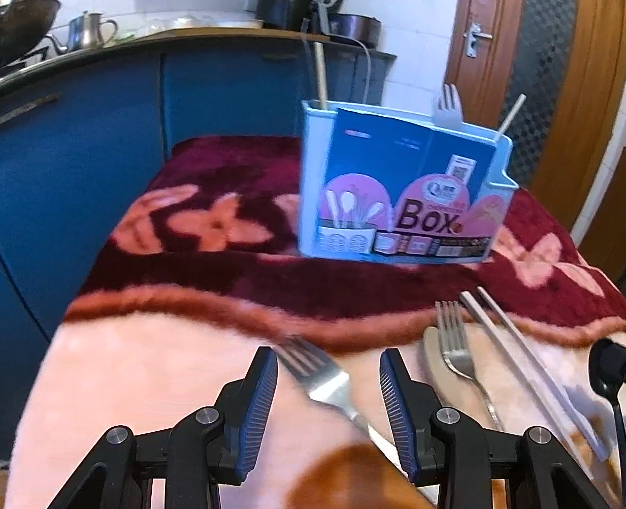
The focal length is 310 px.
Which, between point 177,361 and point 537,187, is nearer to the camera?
point 177,361

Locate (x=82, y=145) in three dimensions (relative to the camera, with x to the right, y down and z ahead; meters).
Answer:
(-0.382, -0.186, 0.392)

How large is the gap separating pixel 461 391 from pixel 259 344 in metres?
0.127

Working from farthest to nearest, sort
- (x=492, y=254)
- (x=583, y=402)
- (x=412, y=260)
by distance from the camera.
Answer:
(x=492, y=254), (x=412, y=260), (x=583, y=402)

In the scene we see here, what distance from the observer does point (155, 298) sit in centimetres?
20.4

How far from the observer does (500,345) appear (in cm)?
18.5

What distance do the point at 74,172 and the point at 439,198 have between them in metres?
0.533

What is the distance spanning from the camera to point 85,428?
0.121m

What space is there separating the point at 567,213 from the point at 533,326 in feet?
4.893

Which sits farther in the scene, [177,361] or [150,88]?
[150,88]

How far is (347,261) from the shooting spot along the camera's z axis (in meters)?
0.252

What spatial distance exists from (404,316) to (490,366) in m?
0.070

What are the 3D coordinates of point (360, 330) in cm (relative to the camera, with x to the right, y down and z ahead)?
(3.0, 4.8, 19.5)

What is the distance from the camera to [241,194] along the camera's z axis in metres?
0.332

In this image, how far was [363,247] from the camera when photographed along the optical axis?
25.0 centimetres

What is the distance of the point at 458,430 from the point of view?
6.5 cm

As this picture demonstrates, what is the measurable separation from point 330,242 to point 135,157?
465 mm

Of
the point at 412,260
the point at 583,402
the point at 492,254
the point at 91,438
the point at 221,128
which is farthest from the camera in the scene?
the point at 221,128

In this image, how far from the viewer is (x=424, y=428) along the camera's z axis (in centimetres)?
6.9

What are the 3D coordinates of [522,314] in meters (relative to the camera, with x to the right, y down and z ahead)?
(0.173, 0.048, 0.215)

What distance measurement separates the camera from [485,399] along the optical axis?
0.506 feet

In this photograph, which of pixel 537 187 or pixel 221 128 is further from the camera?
pixel 537 187

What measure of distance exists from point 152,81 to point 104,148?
0.486 feet
